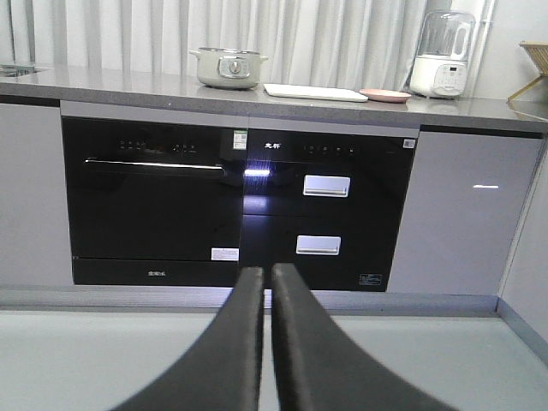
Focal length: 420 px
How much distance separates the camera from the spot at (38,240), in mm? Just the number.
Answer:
1489
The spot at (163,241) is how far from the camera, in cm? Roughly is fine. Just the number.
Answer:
153
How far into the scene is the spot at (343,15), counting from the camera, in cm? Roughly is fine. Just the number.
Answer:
192
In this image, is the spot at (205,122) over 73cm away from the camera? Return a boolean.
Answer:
true
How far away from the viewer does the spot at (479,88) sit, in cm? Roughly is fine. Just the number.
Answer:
207
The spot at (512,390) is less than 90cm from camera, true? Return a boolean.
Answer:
false
